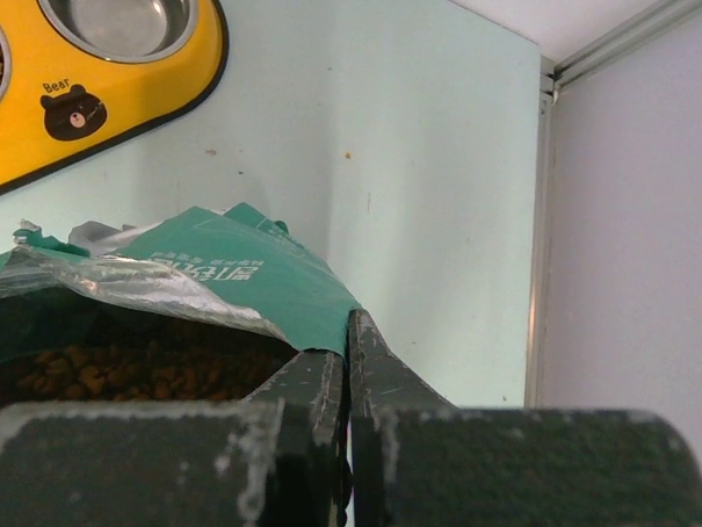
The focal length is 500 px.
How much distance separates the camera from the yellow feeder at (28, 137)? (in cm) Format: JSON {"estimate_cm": 40.8}
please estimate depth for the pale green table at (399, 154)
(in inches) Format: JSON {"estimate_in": 23.6}
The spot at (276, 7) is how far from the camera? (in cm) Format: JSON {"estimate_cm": 56.0}
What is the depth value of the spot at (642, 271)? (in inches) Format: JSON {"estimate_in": 23.5}
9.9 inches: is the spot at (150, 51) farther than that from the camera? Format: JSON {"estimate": true}
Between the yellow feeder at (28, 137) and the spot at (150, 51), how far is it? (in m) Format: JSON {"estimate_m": 0.148}
